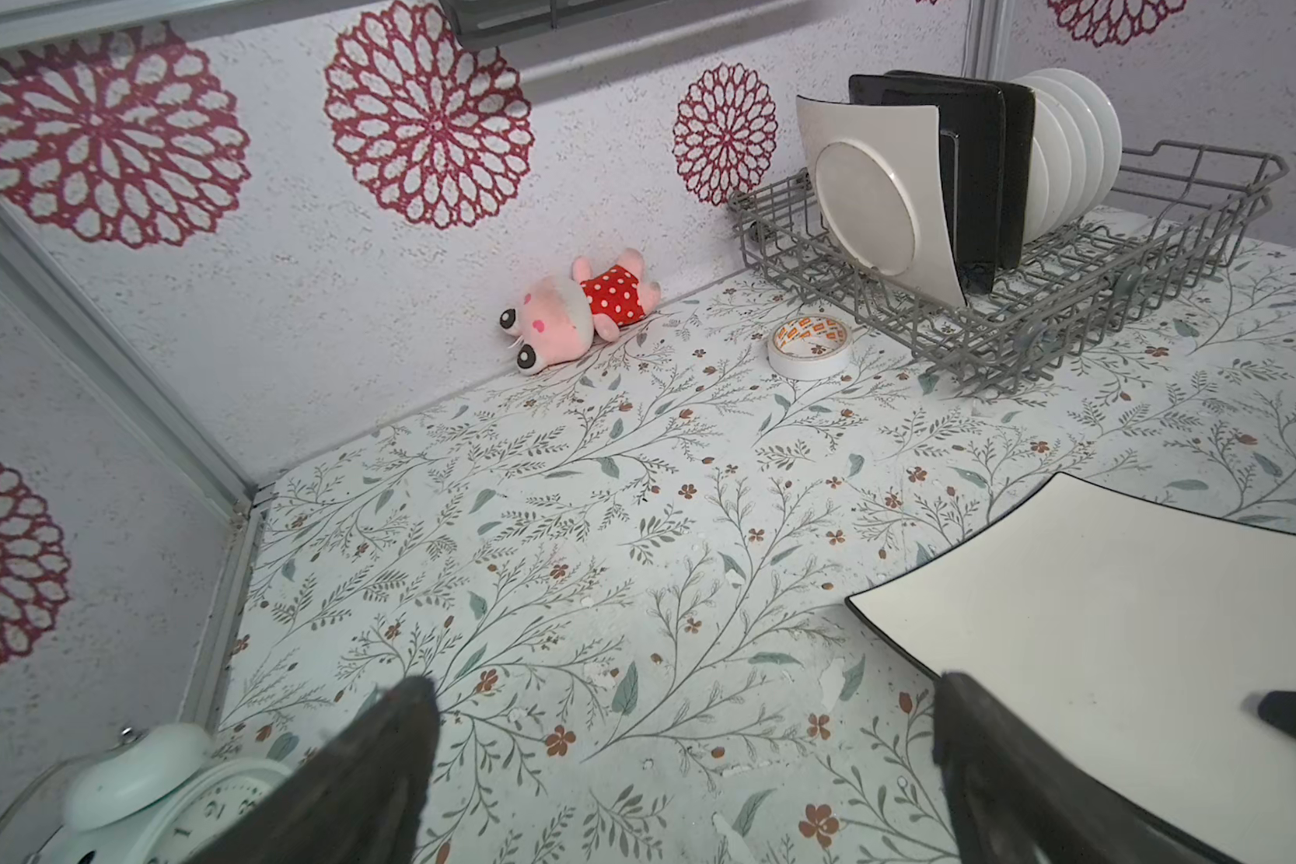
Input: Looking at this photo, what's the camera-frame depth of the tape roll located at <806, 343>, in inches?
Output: 23.0
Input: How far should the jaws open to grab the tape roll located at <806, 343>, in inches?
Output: 3.5
